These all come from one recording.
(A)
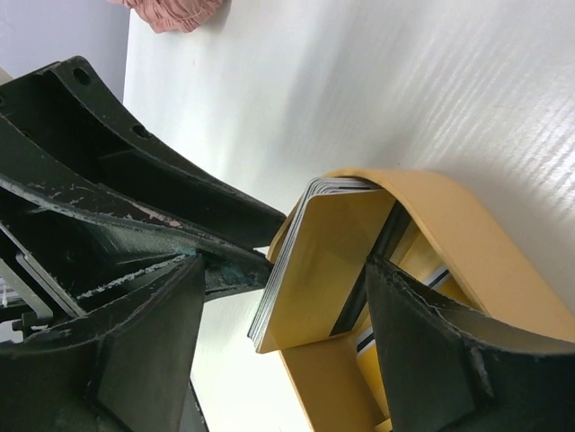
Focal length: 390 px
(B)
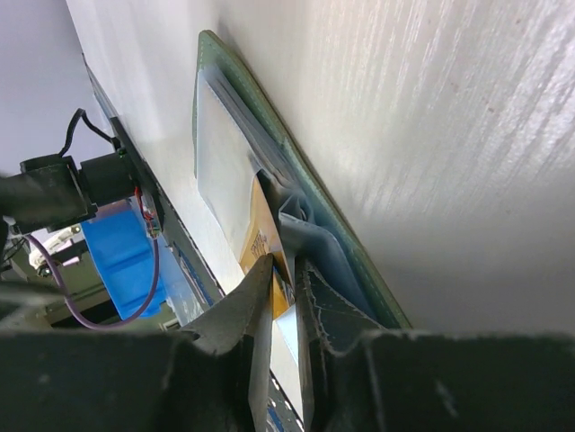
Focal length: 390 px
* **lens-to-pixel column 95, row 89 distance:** 66.1cm
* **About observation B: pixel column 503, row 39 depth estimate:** 6.1cm
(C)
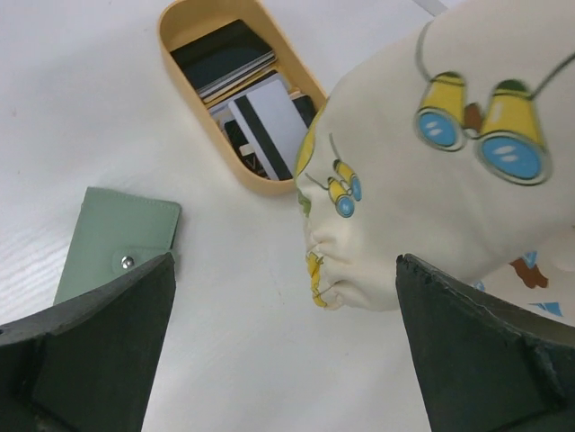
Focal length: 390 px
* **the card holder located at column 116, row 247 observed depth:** 29.4cm
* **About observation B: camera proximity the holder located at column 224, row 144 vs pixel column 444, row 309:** pixel column 444, row 309
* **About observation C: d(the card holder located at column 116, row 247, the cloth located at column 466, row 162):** 26.2cm
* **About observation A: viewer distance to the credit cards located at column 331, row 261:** 15.2cm
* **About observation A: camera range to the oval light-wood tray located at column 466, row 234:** 11.9cm
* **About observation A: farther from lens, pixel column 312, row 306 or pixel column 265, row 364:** pixel column 265, row 364
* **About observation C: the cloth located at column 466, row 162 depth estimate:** 10.8cm
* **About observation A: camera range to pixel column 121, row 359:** 7.4cm
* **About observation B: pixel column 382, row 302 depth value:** 11.3cm
